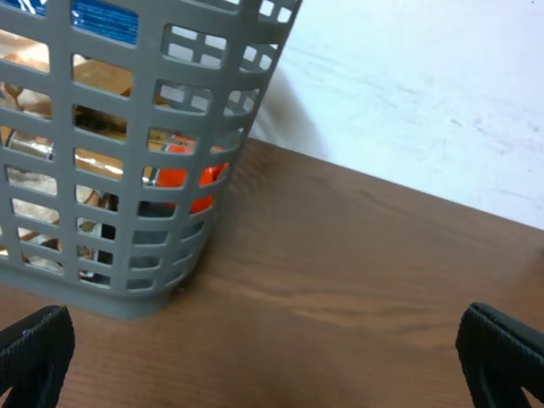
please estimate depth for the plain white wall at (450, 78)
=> 55.2 centimeters.
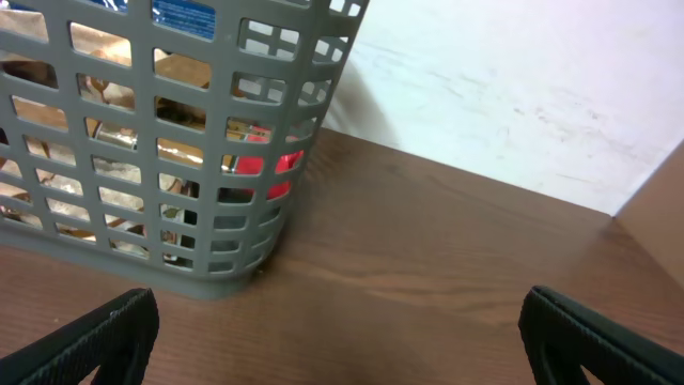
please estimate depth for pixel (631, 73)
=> 53.2 centimeters.
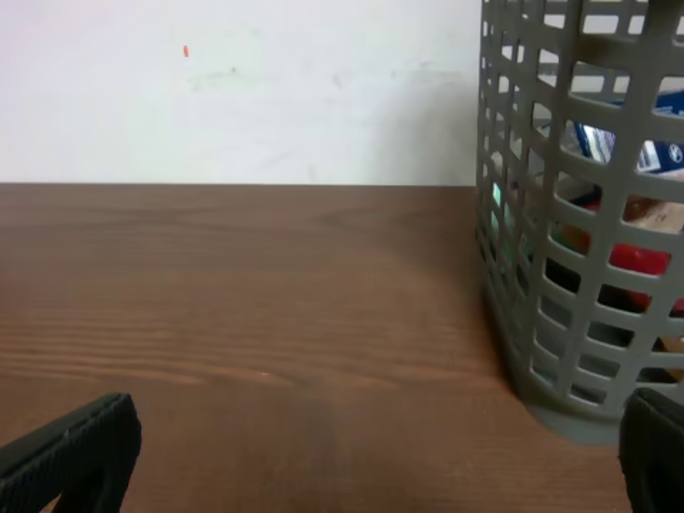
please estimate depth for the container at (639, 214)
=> 19.7 centimeters.
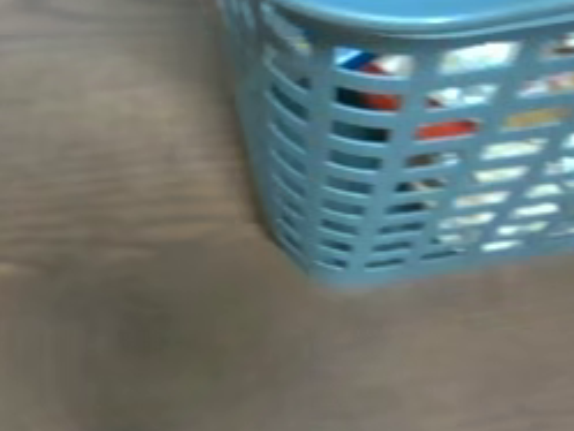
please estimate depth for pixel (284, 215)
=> 41.7 centimeters.
